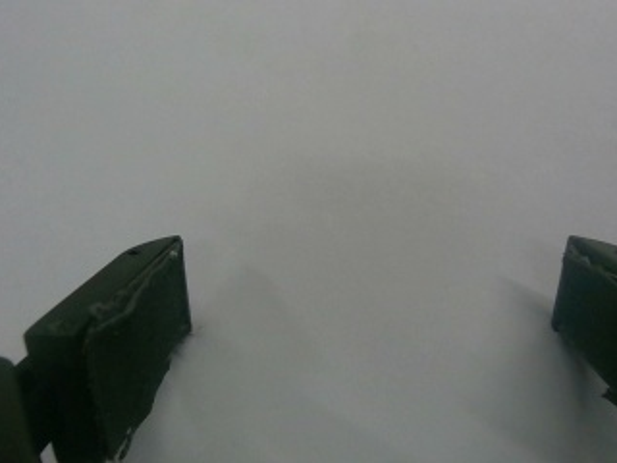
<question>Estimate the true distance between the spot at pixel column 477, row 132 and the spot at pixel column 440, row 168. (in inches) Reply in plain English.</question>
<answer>0.9 in</answer>
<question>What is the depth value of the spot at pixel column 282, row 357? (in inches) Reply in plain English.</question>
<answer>Maybe 3.8 in.</answer>
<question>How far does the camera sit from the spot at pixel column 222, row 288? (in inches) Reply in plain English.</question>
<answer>Depth: 4.3 in.</answer>
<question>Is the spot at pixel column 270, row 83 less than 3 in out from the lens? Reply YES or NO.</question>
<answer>NO</answer>
